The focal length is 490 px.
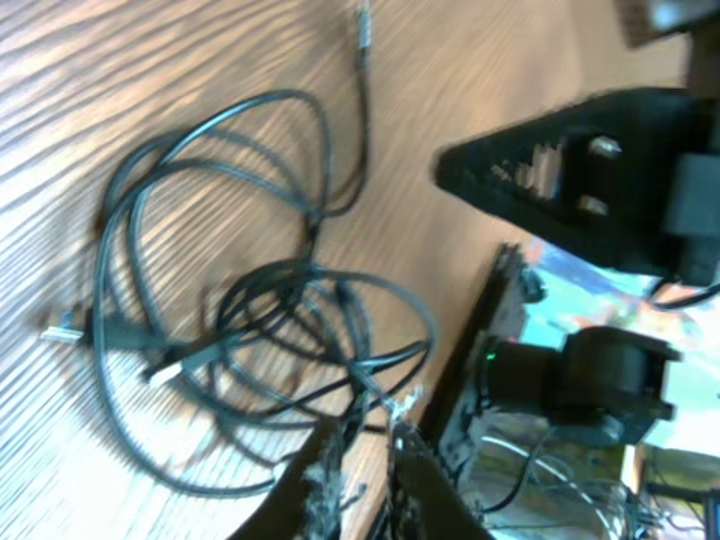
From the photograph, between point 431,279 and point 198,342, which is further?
point 431,279

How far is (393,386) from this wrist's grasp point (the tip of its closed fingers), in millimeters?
297

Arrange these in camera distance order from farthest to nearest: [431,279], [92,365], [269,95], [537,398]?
1. [431,279]
2. [537,398]
3. [269,95]
4. [92,365]

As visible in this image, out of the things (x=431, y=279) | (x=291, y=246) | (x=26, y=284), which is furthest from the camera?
(x=431, y=279)

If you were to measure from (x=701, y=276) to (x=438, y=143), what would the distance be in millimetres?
290

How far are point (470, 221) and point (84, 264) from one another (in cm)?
35.5

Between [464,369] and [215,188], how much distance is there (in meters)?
0.281

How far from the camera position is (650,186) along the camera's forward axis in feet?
0.559

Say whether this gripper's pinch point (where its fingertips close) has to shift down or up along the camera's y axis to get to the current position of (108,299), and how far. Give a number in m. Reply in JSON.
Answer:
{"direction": "up", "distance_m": 0.021}

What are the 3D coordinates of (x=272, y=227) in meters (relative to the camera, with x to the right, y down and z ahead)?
(-0.051, -0.025, 0.285)

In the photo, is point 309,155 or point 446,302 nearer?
point 309,155

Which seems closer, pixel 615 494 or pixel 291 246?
pixel 291 246

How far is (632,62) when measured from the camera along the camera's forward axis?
2.372ft

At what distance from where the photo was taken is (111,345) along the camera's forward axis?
0.211 m

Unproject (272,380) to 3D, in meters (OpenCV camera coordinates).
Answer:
(-0.052, 0.065, 0.291)

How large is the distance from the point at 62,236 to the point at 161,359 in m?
0.072

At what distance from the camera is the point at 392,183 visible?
0.374 m

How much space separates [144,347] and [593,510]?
134.7 centimetres

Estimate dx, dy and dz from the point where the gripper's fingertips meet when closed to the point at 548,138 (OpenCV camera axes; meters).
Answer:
(0.069, -0.083, 0.085)

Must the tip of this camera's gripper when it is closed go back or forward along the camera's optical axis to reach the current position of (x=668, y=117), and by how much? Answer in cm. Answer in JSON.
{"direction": "forward", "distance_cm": 6.8}

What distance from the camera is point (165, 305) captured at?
23.7 centimetres

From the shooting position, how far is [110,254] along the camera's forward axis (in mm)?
215

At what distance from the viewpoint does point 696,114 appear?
0.532 feet

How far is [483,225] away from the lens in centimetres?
50.2

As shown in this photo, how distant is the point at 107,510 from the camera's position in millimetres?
219

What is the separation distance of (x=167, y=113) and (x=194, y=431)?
6.24 inches

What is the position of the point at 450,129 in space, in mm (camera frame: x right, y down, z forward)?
(83, -127, 441)
